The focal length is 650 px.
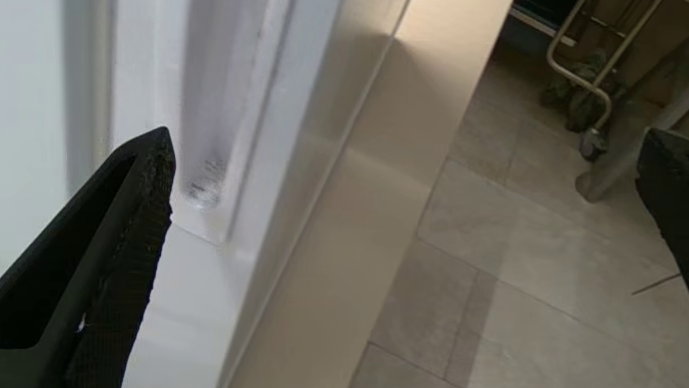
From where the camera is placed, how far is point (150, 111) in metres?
0.150

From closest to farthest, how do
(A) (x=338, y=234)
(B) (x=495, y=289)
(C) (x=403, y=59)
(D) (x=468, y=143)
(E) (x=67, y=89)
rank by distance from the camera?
(E) (x=67, y=89)
(A) (x=338, y=234)
(C) (x=403, y=59)
(B) (x=495, y=289)
(D) (x=468, y=143)

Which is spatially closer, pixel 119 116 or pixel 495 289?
pixel 119 116

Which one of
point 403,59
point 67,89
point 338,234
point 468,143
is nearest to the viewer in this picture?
point 67,89

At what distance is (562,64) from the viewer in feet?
6.603

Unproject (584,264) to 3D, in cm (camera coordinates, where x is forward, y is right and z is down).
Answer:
(179.8, 66.3, 19.4)

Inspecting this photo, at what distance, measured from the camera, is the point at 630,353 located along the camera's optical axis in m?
1.677

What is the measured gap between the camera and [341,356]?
34.5 cm

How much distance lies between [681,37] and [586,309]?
31.73 inches

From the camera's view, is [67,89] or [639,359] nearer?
[67,89]

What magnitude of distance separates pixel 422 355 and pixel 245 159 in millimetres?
1360

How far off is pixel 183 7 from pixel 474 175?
5.771 feet

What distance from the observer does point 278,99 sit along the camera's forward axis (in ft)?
0.473

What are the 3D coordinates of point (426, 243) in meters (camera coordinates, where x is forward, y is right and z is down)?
(1.629, 0.202, 0.122)

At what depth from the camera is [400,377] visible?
139.9 centimetres

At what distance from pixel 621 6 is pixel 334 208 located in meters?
1.700

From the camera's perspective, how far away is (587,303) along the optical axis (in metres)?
1.721

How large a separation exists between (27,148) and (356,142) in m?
0.300

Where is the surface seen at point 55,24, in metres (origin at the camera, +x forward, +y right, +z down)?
(0.136, -0.061, -0.035)

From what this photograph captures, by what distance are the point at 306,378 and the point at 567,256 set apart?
159.9 centimetres

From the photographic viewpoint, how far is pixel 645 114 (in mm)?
1912

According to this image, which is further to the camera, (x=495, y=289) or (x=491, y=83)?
(x=491, y=83)

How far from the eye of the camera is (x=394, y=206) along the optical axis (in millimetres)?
425
